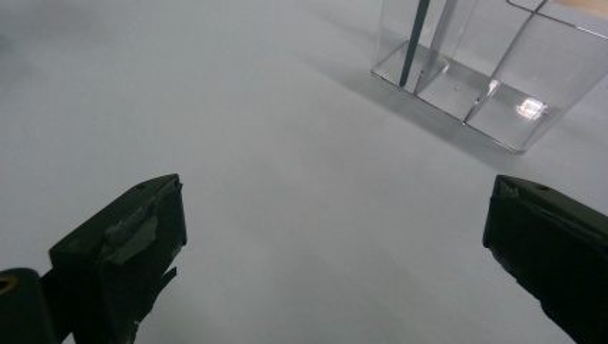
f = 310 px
Where along the depth axis is the spot at (214, 297), counting from the camera? (Unit: centimetres) A rough figure will do.

It's roughly 17 cm from the lens.

the depth at the spot at (405, 320)? (Unit: centimetres) A rough figure will do.

About 16 cm.

Which is at a greater distance from the camera, the spot at (350, 16) or the spot at (372, 245)?

It would be the spot at (350, 16).

